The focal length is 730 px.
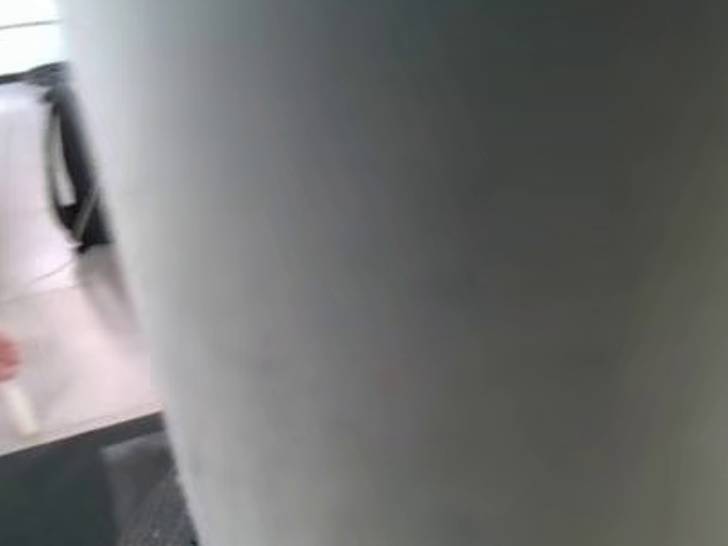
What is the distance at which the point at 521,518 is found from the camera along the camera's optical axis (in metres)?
0.050

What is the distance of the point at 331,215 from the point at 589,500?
0.026 metres

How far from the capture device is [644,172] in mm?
40

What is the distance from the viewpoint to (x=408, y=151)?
1.63 inches

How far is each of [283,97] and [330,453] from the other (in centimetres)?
2.5

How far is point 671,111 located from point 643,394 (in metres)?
0.018

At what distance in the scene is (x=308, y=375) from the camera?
4.9cm

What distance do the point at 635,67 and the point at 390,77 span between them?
0.013 m

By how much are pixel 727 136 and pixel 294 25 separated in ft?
0.081

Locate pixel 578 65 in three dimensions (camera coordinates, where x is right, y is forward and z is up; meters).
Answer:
(0.011, 0.038, 0.011)

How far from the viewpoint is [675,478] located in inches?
1.90

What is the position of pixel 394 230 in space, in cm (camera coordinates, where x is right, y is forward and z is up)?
(0.2, 4.3, 0.2)

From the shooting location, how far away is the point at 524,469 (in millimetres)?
48

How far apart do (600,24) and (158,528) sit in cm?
5.7

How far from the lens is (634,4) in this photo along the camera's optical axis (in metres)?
0.037

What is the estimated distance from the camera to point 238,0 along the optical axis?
0.042 metres

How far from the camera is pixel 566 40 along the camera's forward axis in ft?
0.125

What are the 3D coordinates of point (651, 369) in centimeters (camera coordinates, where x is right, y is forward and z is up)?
(1.8, 4.5, -0.6)
